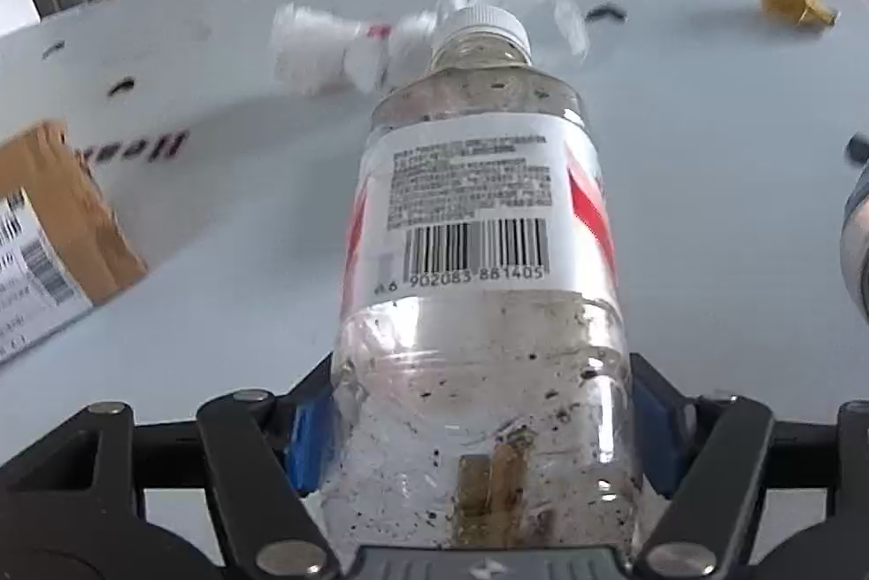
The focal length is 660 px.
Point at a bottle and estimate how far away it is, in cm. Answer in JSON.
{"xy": [480, 367], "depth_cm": 10.3}
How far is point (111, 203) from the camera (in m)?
0.36
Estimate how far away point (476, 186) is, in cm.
12.0
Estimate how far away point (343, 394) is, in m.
0.11
